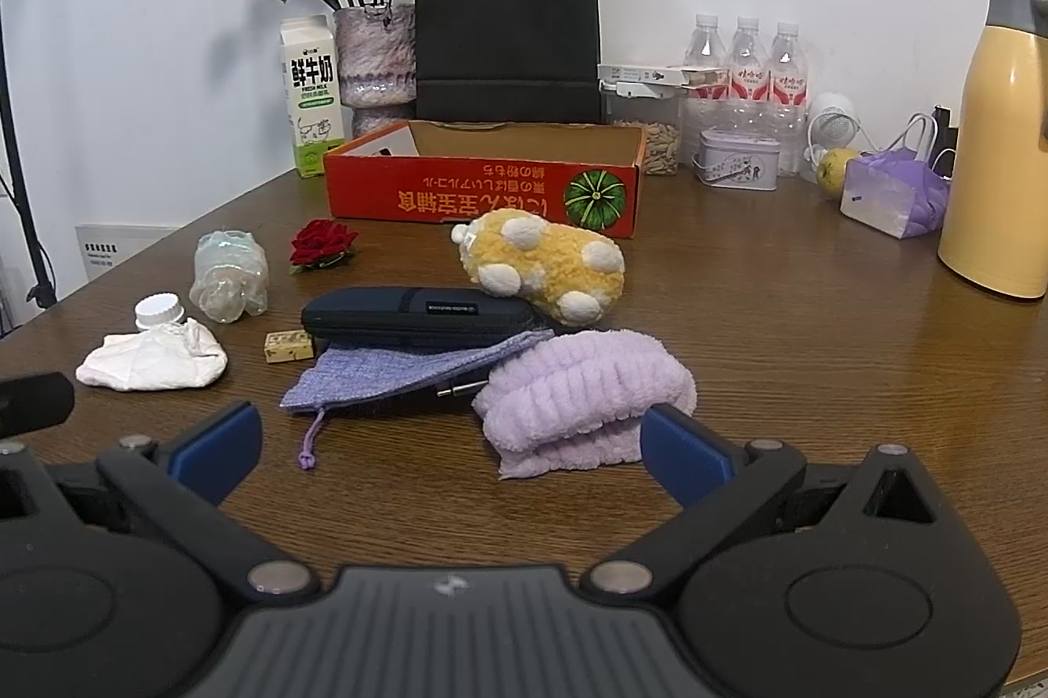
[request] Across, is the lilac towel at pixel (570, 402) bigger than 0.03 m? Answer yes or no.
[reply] yes
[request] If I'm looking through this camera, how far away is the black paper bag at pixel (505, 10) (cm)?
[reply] approximately 71.9 cm
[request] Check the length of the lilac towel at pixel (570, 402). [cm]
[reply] approximately 9.9 cm
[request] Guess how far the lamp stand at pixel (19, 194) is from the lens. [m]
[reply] approximately 0.763 m
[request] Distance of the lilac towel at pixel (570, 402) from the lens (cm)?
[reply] approximately 24.5 cm
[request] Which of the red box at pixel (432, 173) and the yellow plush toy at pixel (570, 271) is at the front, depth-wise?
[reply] the yellow plush toy
